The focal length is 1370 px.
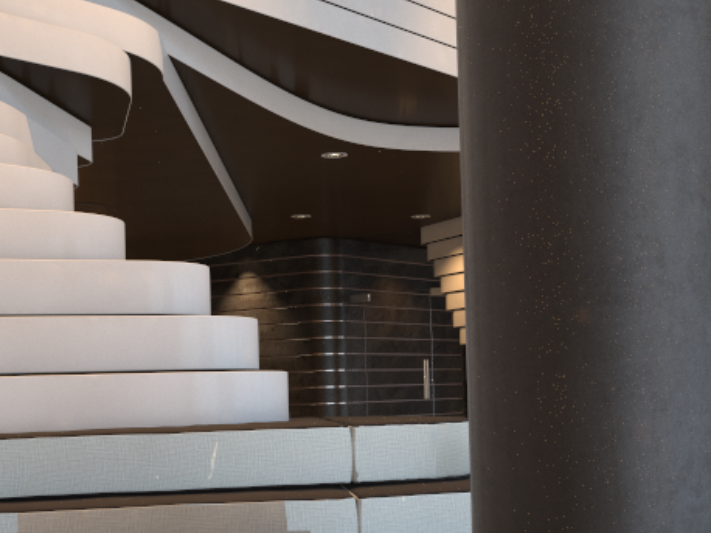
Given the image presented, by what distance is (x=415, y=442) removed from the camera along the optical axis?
3872 millimetres

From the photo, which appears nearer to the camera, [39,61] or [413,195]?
[39,61]

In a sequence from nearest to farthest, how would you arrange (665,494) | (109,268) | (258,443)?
(665,494) → (258,443) → (109,268)

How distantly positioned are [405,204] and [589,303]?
10.9 meters

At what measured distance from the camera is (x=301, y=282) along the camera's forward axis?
15.1 m

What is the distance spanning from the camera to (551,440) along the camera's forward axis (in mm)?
1766

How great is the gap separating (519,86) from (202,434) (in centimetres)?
212

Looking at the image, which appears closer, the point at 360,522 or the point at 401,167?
the point at 360,522

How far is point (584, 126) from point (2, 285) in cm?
273

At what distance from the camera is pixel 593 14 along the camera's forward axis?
1792mm

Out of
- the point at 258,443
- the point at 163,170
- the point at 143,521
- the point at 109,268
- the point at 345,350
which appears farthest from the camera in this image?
the point at 345,350

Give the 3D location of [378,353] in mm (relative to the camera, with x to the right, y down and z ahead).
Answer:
(244, 951, 14898)

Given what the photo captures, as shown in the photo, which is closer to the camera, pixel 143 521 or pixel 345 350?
pixel 143 521

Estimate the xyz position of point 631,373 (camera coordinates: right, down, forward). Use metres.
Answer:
(0.35, 0.14, 1.75)

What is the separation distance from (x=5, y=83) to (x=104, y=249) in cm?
138

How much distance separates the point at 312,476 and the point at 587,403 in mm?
2106

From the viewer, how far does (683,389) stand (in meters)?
1.76

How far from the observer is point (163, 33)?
269 inches

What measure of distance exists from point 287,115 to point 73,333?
462cm

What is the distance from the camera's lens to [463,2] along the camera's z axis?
194 cm

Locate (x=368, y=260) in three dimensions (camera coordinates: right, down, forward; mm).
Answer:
(142, -61, 15046)

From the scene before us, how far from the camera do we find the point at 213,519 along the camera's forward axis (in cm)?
348

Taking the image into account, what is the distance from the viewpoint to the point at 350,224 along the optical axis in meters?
14.0
